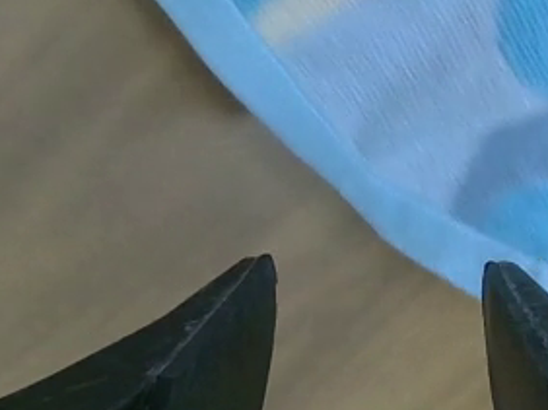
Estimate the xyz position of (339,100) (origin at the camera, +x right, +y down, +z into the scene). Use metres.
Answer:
(0.016, -0.025, 0.182)

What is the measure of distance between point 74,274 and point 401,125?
0.09 meters

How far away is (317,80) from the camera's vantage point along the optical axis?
179 mm

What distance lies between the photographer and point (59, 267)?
0.20m

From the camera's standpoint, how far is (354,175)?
0.621 ft

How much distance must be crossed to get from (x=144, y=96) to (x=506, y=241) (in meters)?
0.10

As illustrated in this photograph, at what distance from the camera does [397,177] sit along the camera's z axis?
0.628ft

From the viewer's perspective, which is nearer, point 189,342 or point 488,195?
point 189,342

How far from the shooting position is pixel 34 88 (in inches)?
6.97

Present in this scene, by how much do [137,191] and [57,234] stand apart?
0.02 m

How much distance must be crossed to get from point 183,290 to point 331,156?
55 millimetres

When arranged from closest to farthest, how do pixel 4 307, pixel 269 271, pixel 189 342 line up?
pixel 189 342 < pixel 269 271 < pixel 4 307

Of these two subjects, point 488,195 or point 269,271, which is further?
point 488,195

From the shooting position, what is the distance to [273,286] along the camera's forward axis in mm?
155

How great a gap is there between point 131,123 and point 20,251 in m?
0.04

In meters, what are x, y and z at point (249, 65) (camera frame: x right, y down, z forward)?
(-0.005, -0.032, 0.175)

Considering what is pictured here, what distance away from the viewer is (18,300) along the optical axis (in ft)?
0.68

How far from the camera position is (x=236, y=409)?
0.394ft

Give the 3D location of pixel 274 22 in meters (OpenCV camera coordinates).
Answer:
(0.001, -0.041, 0.172)

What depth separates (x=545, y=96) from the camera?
180 mm

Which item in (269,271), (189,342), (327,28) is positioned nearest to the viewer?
(189,342)
